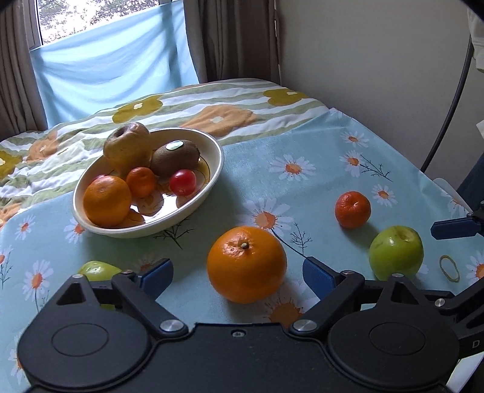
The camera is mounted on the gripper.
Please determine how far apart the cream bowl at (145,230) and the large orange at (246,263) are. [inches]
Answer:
The distance is about 4.0 in.
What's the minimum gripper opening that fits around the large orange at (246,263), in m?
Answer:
I'd say 0.058 m.
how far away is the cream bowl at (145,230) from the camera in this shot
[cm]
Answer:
I'd say 19.0 cm.
